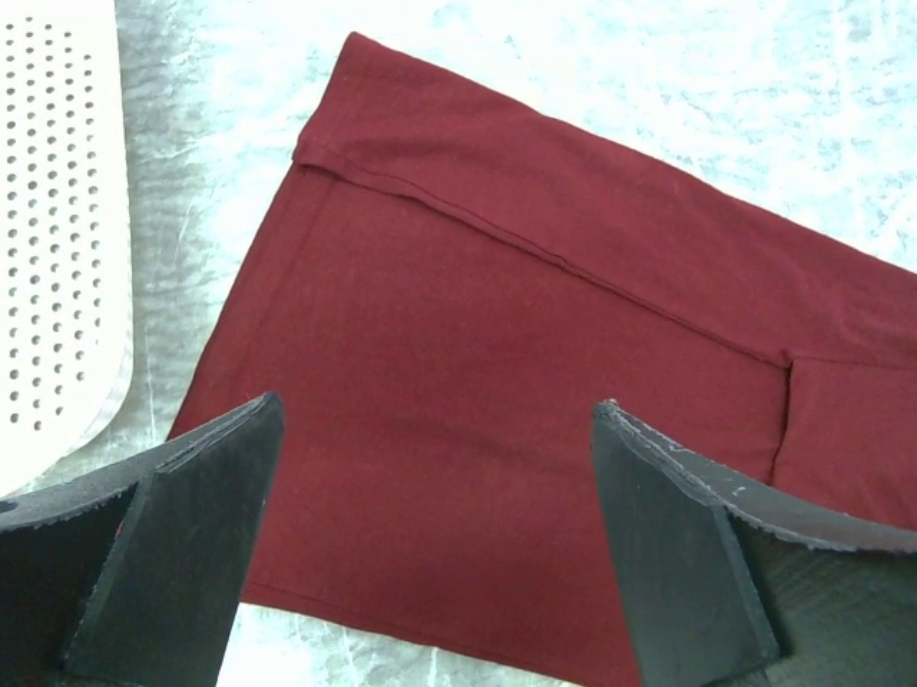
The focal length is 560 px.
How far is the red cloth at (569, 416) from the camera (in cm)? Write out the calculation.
Actual span ≈ 35.6 cm
Edges: (469, 652), (675, 169)
Span in pixels = √((675 - 469)² + (652 - 169)²) = 525 px
Distance = focal length · actual span / span in pixels = 560 · 35.6 / 525 = 38.0 cm
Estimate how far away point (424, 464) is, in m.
0.329
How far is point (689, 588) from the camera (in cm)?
8.6
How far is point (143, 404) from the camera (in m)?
0.311
